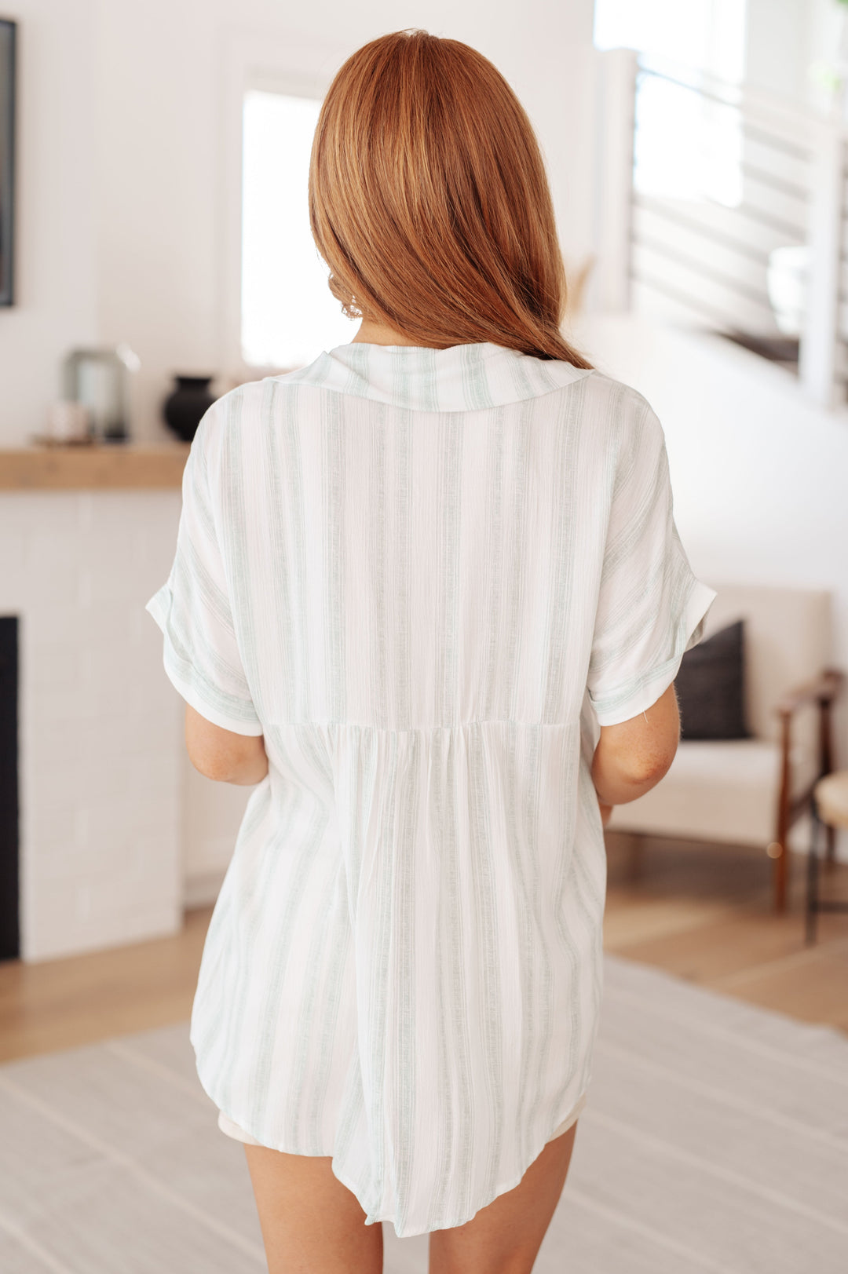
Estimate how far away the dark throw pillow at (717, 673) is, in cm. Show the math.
Endpoints: (732, 623), (738, 739)
Actual size ≈ 36.3 cm
Apparent size = √((738 - 732)² + (739 - 623)²) = 116 px
Focal length ≈ 1350 px
Depth = focal length · actual size / apparent size = 1350 · 36.3 / 116 = 422.5 cm
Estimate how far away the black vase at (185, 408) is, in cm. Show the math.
Endpoints: (209, 375), (179, 440)
Actual size ≈ 19.5 cm
Apparent size = √((209 - 179)² + (440 - 375)²) = 72 px
Depth = focal length · actual size / apparent size = 1350 · 19.5 / 72 = 365.6 cm
